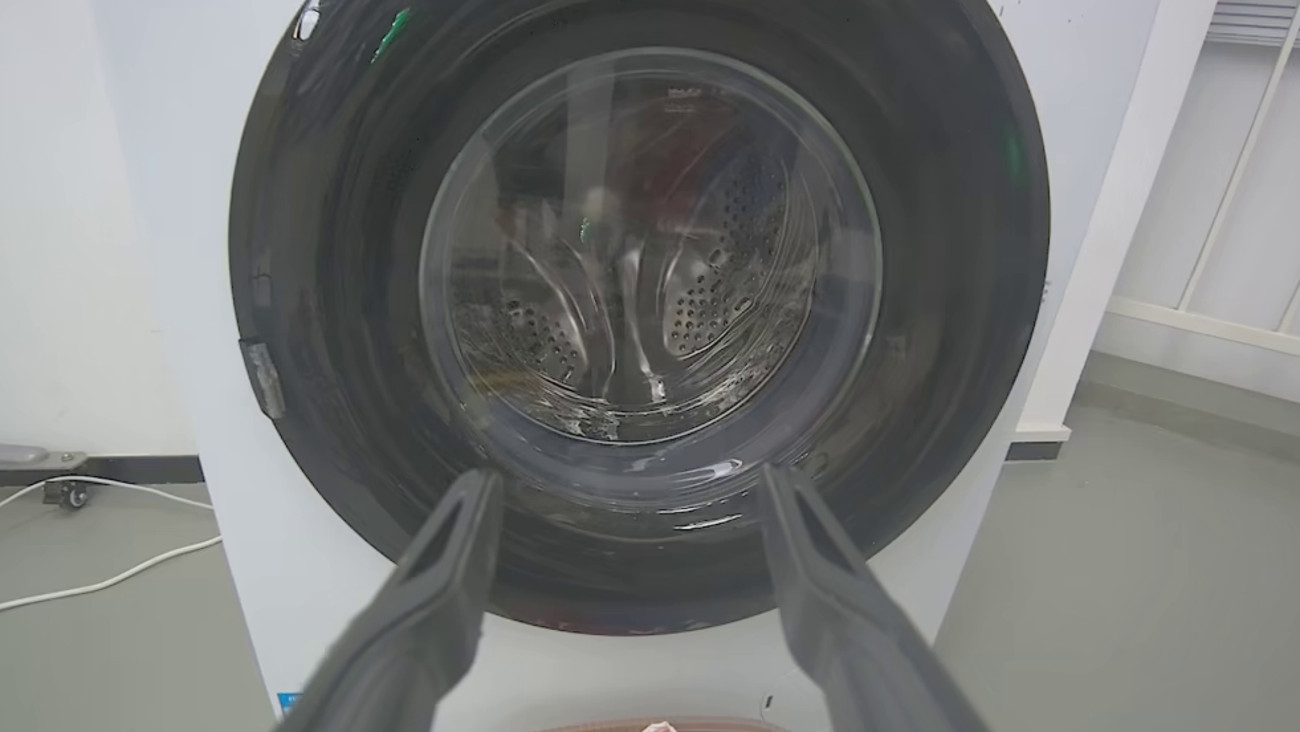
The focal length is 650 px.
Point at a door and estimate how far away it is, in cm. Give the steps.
Position in the image: (347, 316)
Endpoints: (235, 309), (1035, 309)
Span in the image = 1035 - 235 = 800 px
Physical span ~ 47.8 cm
Depth = focal length * physical span / span in the image = 650 * 47.8 / 800 = 38.8 cm
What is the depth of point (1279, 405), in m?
1.51
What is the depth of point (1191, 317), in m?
1.59
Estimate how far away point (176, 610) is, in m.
0.82
